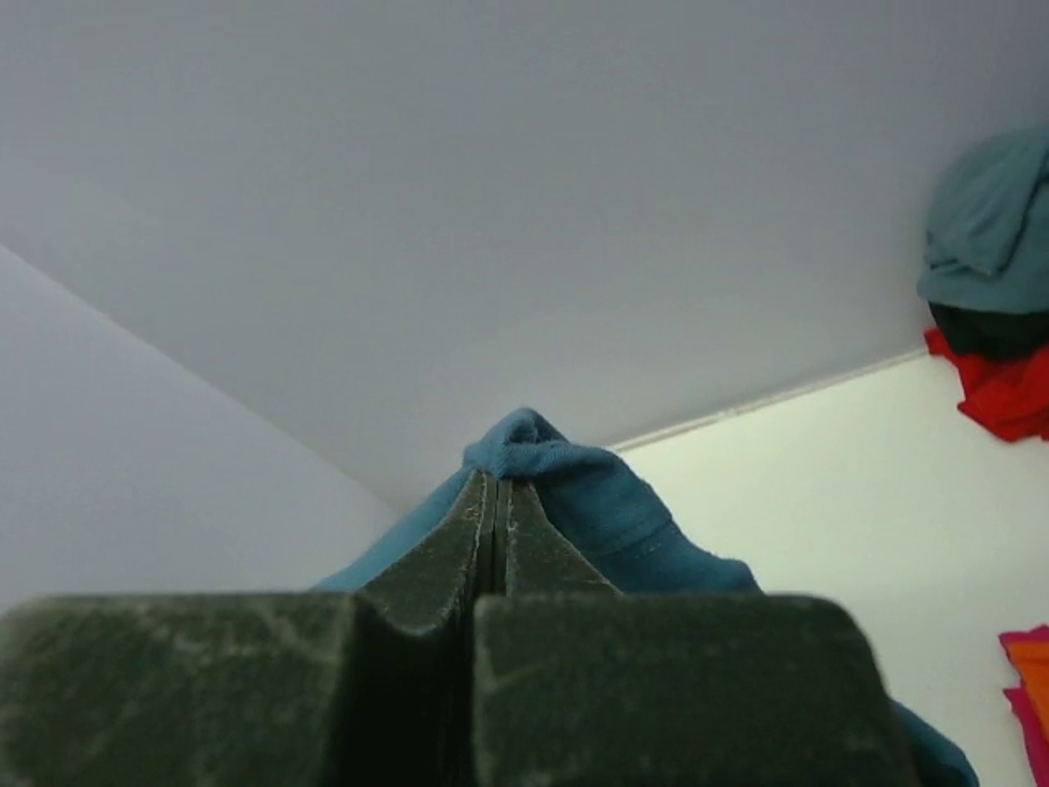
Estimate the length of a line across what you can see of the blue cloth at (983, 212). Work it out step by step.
Real span ≈ 14.7 cm
Opposite edges: (983, 145), (983, 310)
Span in pixels = 310 - 145 = 165 px
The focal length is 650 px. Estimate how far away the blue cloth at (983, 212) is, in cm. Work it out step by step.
Depth = focal length · real span / span in pixels = 650 · 14.7 / 165 = 57.9 cm
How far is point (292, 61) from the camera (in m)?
0.594
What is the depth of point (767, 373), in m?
0.786
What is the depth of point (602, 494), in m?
0.157
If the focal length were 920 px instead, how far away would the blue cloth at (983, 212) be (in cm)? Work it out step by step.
Depth = focal length · real span / span in pixels = 920 · 14.7 / 165 = 82.0 cm
